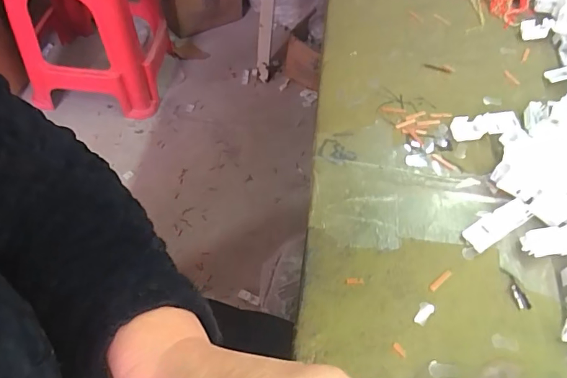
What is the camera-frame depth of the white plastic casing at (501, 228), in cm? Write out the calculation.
Opposite edges: (467, 245), (529, 203)
Physical span across the line of sight ≈ 5.8 cm
Apparent span = √((529 − 467)² + (245 − 203)²) = 75 px
Focal length ≈ 450 px
Distance = focal length × physical span ÷ apparent span = 450 × 5.8 ÷ 75 = 34.8 cm
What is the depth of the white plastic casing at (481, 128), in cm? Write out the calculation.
Opposite edges: (450, 131), (519, 121)
Physical span across the line of sight ≈ 6.3 cm
Apparent span = √((519 − 450)² + (131 − 121)²) = 70 px
Distance = focal length × physical span ÷ apparent span = 450 × 6.3 ÷ 70 = 40.5 cm
